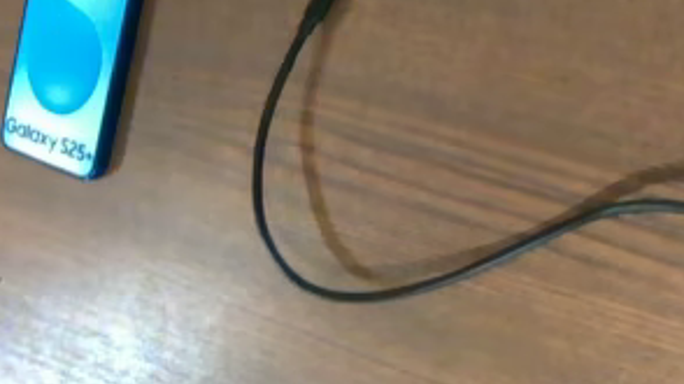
point [129, 189]–point [236, 91] distance (inches): 3
depth at point [673, 175] (inches): 10
spatial distance point [33, 122] to point [610, 5] (inches): 12
range point [22, 322] to point [238, 257] (inches): 6
point [238, 257] depth (from camera) (inches): 15
deeper object, point [22, 322] vs point [236, 91]: point [22, 322]
